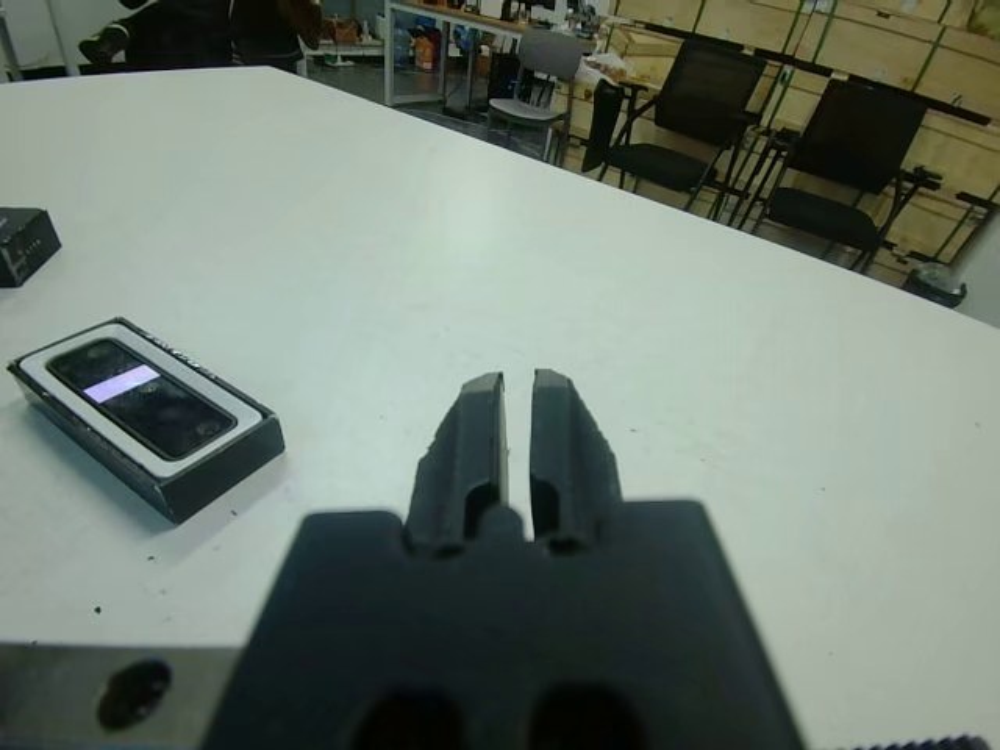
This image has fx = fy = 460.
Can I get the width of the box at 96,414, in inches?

2.1 inches

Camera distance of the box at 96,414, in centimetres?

17.6 centimetres

